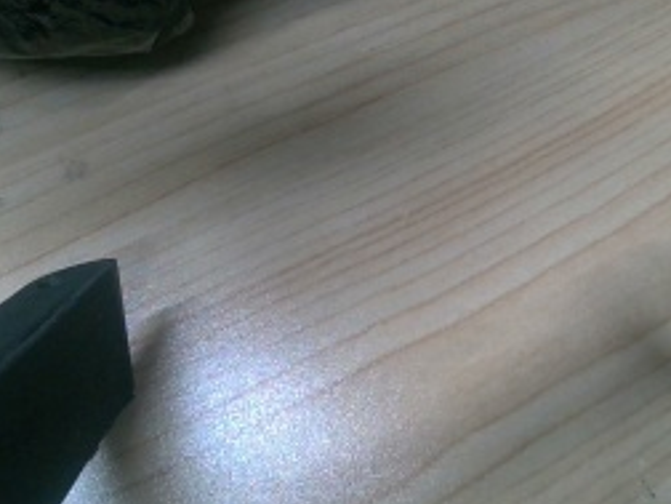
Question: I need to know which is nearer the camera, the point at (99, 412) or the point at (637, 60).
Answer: point at (99, 412)

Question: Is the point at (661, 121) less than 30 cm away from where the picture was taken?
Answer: yep

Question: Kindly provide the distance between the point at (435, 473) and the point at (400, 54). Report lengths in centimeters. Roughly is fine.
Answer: 9

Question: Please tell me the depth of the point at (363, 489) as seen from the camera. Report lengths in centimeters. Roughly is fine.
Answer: 9

